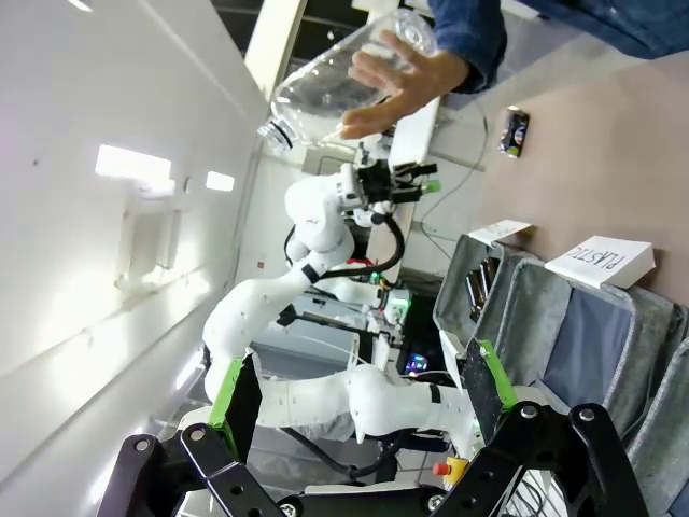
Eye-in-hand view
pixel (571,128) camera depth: 2.0 feet
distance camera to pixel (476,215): 3.4 feet
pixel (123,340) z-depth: 8.8 feet
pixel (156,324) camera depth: 10.8 feet
